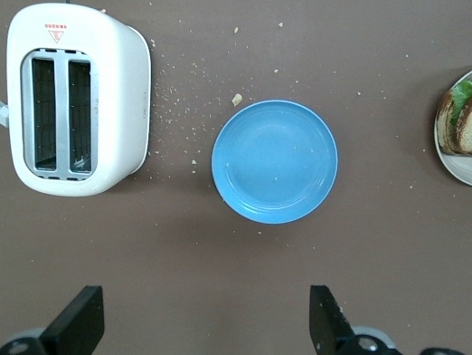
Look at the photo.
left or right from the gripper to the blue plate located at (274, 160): right
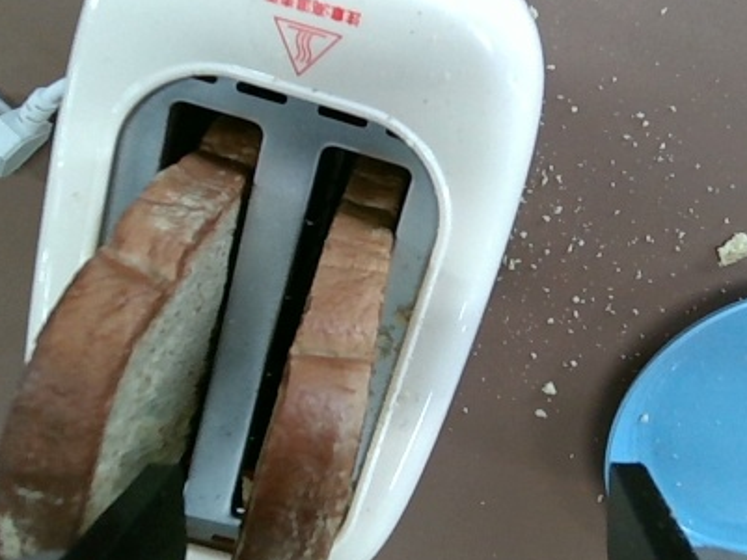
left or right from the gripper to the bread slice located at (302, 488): left
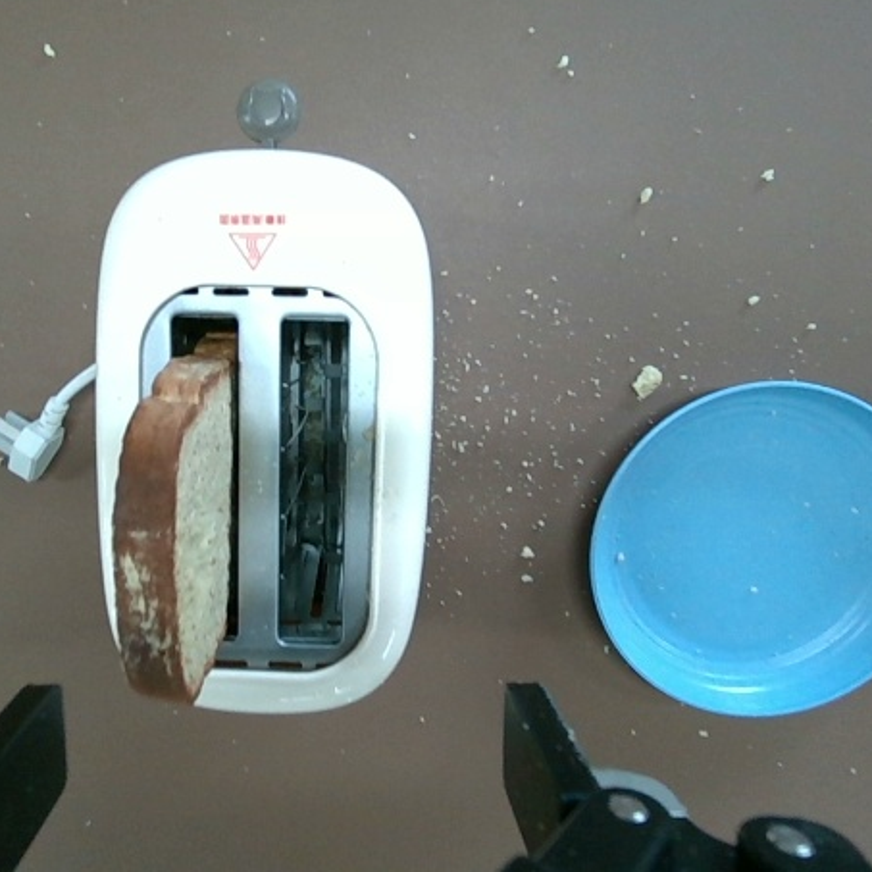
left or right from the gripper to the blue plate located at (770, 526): right
